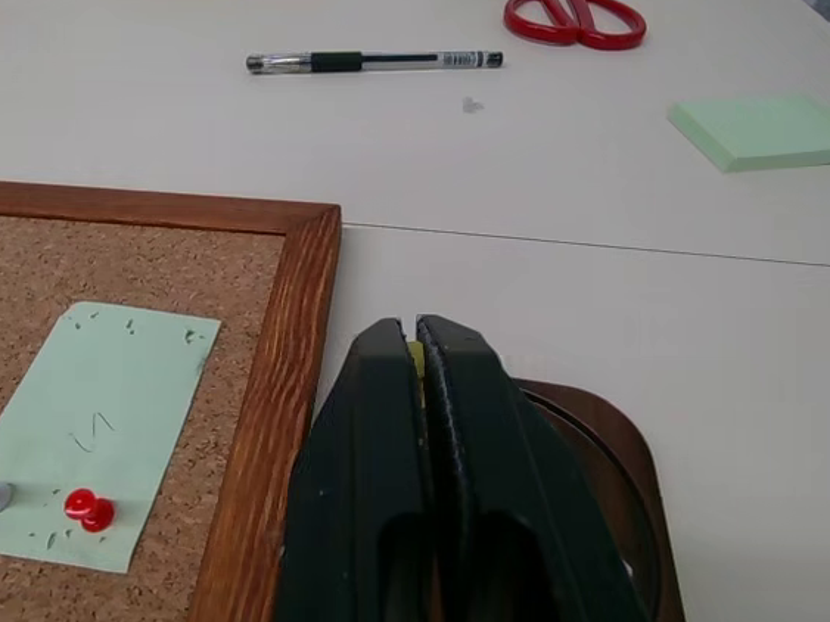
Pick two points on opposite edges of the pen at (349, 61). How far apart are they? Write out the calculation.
Physical size ≈ 14.8 cm
Opposite edges: (246, 64), (501, 57)
Size in the image = √((501 - 246)² + (64 - 57)²) = 255 px
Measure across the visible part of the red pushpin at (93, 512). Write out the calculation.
Physical size ≈ 1.2 cm
Opposite edges: (66, 498), (109, 521)
Size in the image = √((109 - 66)² + (521 - 498)²) = 49 px
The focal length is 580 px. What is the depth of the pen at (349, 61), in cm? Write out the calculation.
Depth = focal length × physical size / size in the image = 580 × 14.8 / 255 = 33.7 cm
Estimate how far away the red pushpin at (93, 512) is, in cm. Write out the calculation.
Depth = focal length × physical size / size in the image = 580 × 1.2 / 49 = 14.2 cm
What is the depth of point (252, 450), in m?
0.149
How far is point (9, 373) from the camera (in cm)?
16.7
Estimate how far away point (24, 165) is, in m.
0.255
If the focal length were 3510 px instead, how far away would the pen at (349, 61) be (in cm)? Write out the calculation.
Depth = focal length × physical size / size in the image = 3510 × 14.8 / 255 = 203.7 cm
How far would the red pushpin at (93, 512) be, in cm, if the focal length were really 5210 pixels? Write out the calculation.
Depth = focal length × physical size / size in the image = 5210 × 1.2 / 49 = 127.6 cm
